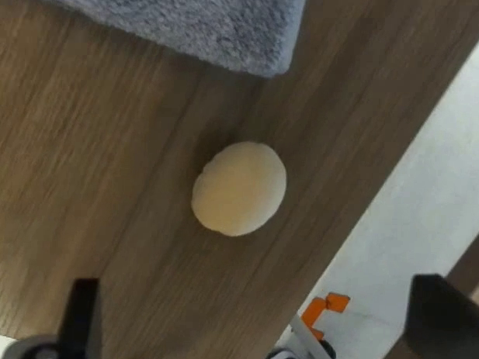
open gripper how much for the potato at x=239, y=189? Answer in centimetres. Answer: Maybe 5.7 centimetres.
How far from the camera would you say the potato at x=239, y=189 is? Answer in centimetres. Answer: About 30.3 centimetres from the camera.
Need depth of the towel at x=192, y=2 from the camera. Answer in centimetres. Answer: The towel at x=192, y=2 sits about 26.5 centimetres away.
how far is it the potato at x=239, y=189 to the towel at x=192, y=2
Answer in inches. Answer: The distance is about 3.8 inches.
